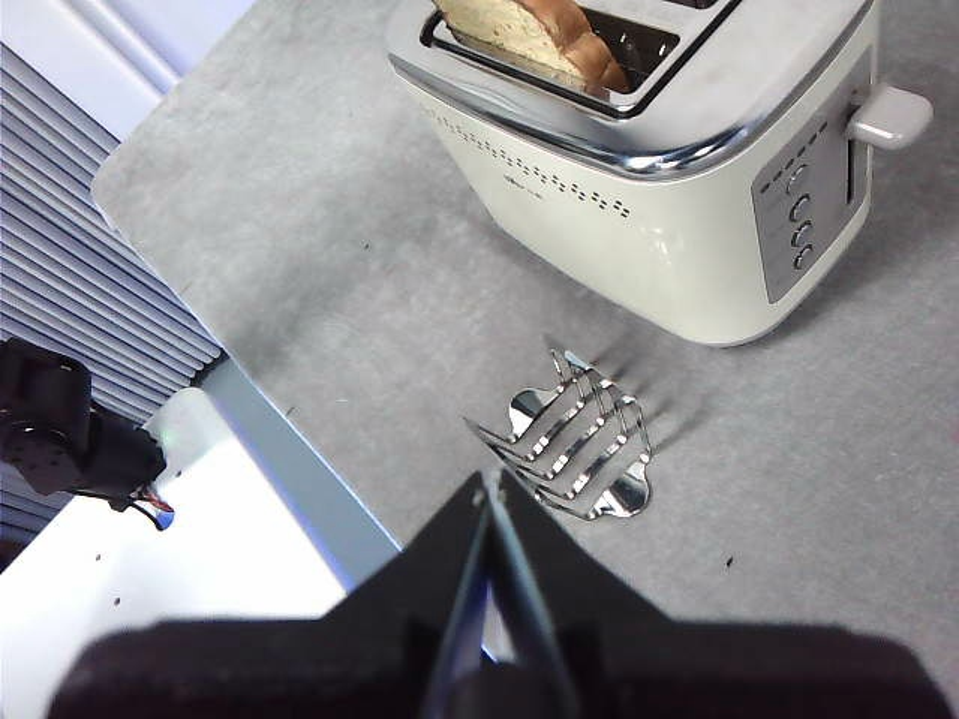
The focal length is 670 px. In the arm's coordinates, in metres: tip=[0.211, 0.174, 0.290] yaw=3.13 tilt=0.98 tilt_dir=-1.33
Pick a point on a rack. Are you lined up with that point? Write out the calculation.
Rack: at (571, 441)
Spot straight below the gripper: (681, 692)
Offset right in the picture ≈ -0.047 m
Offset up in the picture ≈ 0.144 m
Picture right, in the arm's axes = (cos(yaw), sin(yaw)) = (cos(3.13), sin(3.13)) = (-1.000, 0.012)
Picture up, in the arm's axes = (-sin(yaw), cos(yaw)) = (-0.012, -1.000)
Move = offset right * picture right + offset up * picture up = -0.047 * (-1.000, 0.012) + 0.144 * (-0.012, -1.000) = (0.045, -0.145) m
Goal = tip + move = (0.211, 0.174) + (0.045, -0.145) = (0.256, 0.029) m
Length of the move = sqrt(0.045^2 + (-0.145)^2) = 0.152 m
Lined up (within 0.02 m)? 0.152 >= 0.02, so no
